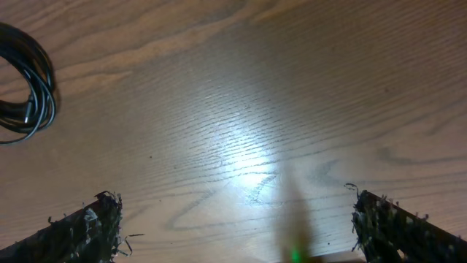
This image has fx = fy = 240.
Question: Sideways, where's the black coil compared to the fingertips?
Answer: Left 25.0 centimetres

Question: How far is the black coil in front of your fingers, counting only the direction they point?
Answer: ~19.2 centimetres

